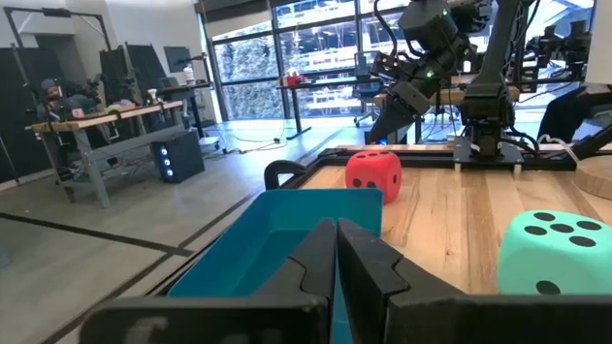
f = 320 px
The depth of the point at [200, 128] is 4.93m.
The depth of the point at [516, 274] is 0.28m.
The depth of the point at [378, 286] is 0.06m.
The depth of the point at [128, 209] is 2.97m.
The depth of the point at [224, 30] is 5.09m.
The depth of the point at [143, 158] is 3.98m.
The real-world distance between the point at [200, 128] and the point at [224, 30] is approximately 1.65m.
The distance from the camera to the point at [73, 220] comes out to 2.88m.
